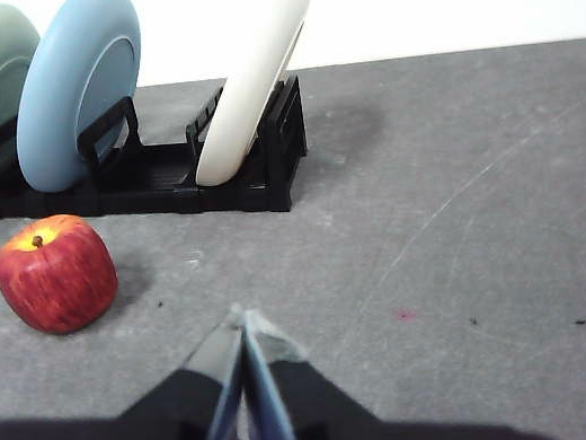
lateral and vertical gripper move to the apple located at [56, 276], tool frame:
left 11 centimetres, then down 7 centimetres
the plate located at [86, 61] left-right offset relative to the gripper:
left 12 centimetres
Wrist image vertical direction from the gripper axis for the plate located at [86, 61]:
up
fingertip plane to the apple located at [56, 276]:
16 centimetres
